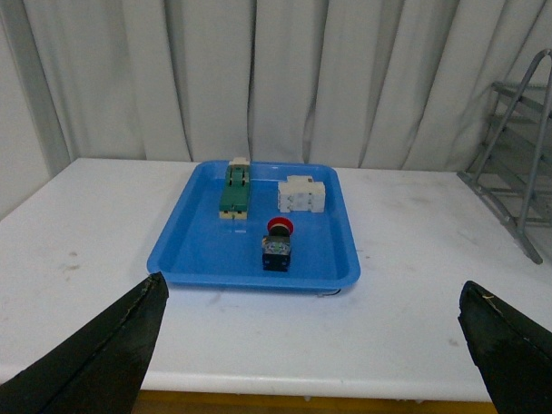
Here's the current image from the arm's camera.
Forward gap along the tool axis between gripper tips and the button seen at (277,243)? 306 millimeters.
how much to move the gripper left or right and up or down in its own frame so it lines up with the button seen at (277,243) Left: 5 millimeters, then down: 216 millimeters.
